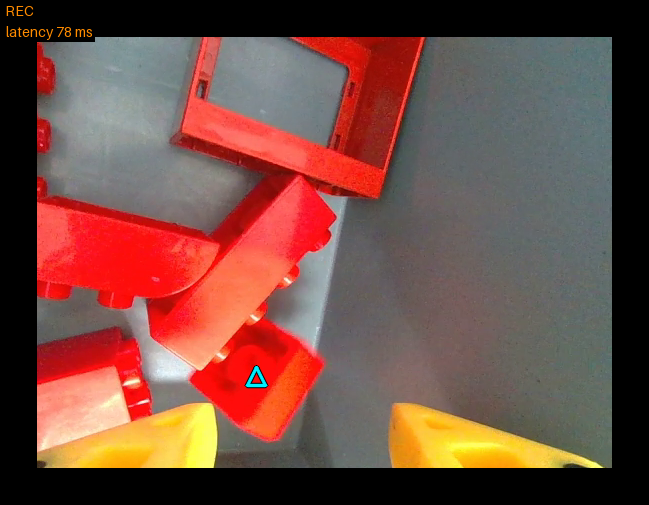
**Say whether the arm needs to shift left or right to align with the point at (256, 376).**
left

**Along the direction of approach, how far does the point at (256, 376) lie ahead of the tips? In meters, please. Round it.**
0.03

